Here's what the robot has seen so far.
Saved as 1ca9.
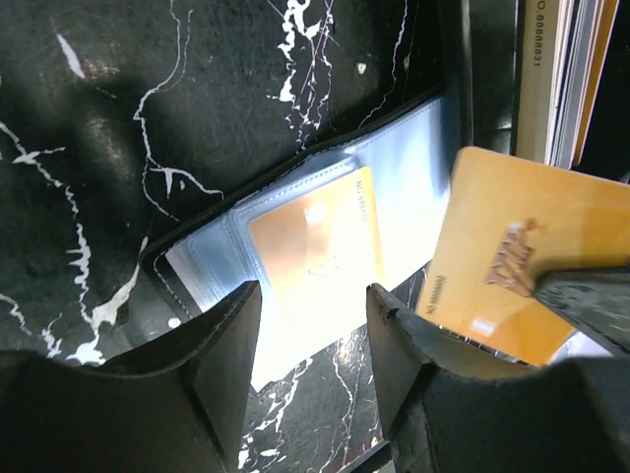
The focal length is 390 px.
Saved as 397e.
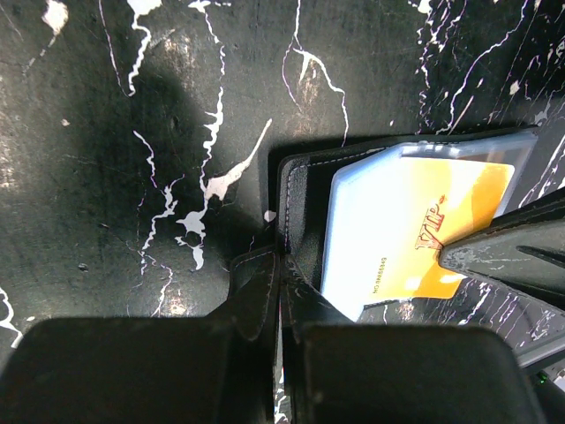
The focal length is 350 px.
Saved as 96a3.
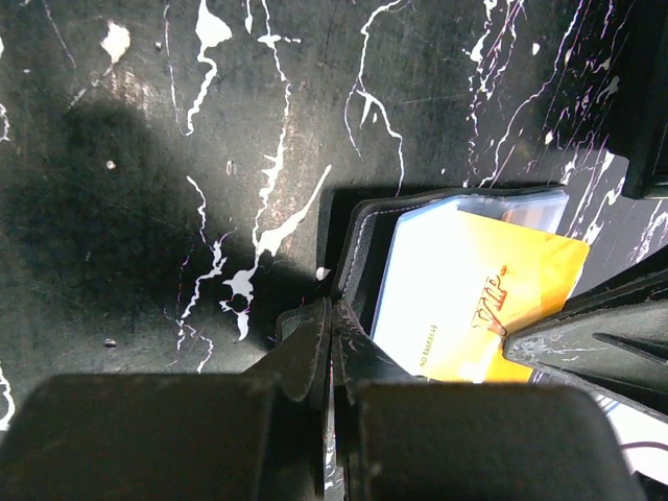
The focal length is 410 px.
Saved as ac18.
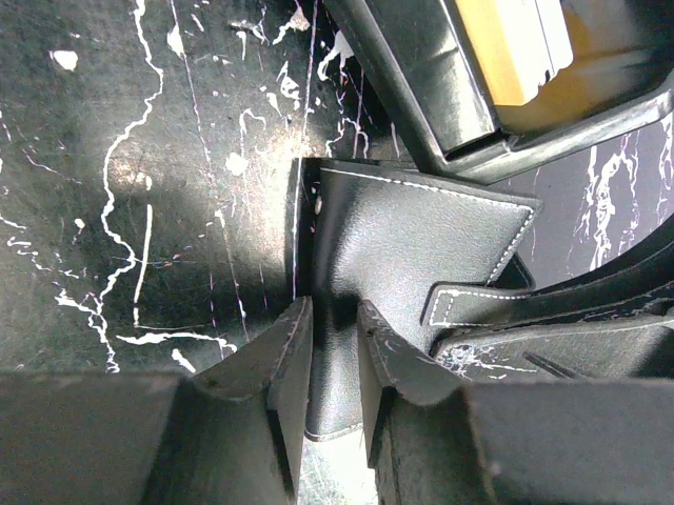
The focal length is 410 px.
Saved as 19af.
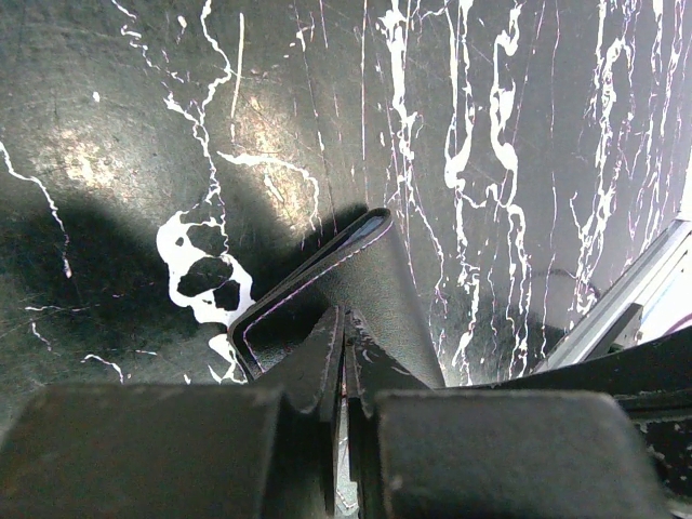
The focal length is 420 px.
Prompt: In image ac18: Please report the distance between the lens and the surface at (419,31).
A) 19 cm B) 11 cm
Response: B

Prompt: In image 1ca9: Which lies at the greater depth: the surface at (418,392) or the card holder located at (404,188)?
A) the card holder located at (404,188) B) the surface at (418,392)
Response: A

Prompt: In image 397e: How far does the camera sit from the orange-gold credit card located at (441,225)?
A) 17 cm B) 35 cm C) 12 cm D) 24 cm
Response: A

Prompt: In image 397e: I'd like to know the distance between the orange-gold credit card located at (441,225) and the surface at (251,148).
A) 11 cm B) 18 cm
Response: A

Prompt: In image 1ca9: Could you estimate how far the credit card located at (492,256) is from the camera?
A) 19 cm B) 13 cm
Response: B

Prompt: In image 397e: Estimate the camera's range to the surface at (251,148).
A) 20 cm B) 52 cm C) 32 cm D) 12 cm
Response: D

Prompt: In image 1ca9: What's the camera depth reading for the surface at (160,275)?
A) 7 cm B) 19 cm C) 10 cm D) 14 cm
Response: D

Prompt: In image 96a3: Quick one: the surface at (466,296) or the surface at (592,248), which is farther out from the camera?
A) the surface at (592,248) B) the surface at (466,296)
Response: A

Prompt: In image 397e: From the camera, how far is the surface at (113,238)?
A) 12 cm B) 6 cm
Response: A

